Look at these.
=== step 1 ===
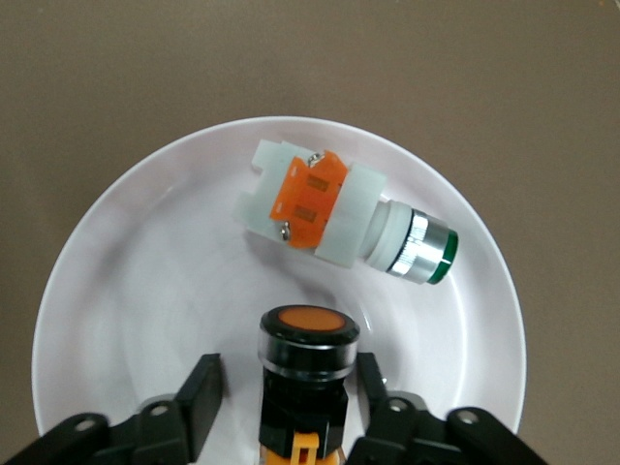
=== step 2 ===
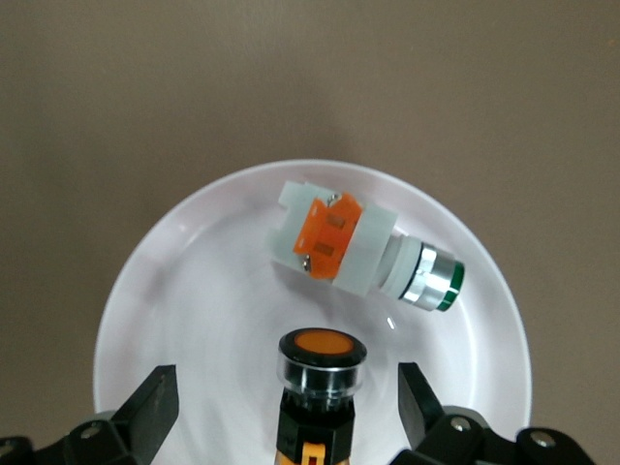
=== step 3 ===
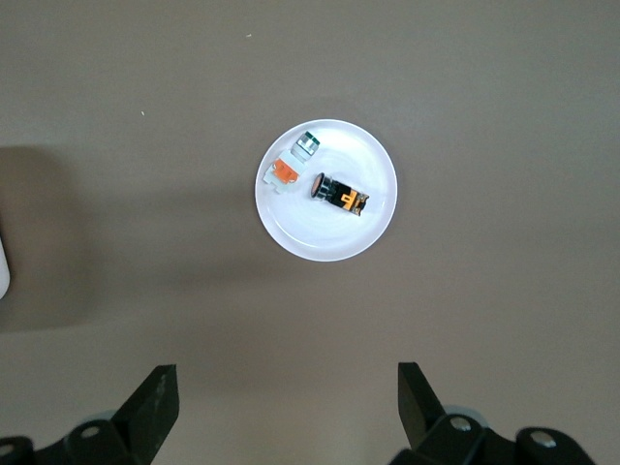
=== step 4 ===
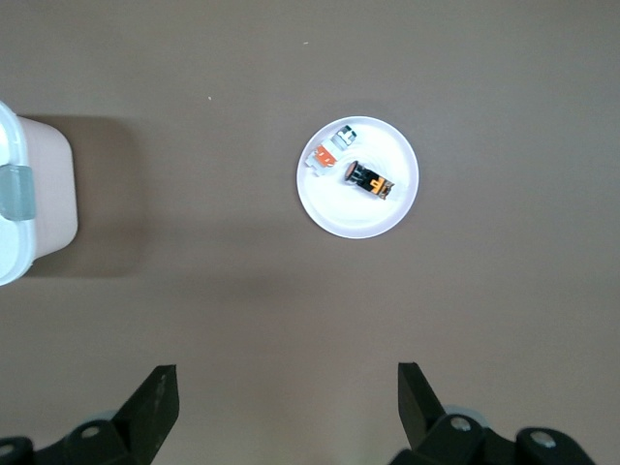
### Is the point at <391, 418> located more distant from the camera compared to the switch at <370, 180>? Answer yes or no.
yes

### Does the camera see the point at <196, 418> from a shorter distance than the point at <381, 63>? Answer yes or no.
no

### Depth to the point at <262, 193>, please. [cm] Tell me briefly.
59.3 centimetres, roughly.

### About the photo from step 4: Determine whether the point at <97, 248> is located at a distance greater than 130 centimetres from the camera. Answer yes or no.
no

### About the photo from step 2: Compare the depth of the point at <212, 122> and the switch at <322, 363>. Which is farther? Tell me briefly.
The point at <212, 122>, it's more distant.

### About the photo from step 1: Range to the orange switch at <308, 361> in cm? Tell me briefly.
That's 11.8 centimetres.

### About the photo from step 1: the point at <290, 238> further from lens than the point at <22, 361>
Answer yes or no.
no

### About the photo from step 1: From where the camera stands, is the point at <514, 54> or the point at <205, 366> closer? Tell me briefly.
I'd say the point at <205, 366>.

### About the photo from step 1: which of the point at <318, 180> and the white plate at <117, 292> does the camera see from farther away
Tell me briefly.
That would be the white plate at <117, 292>.

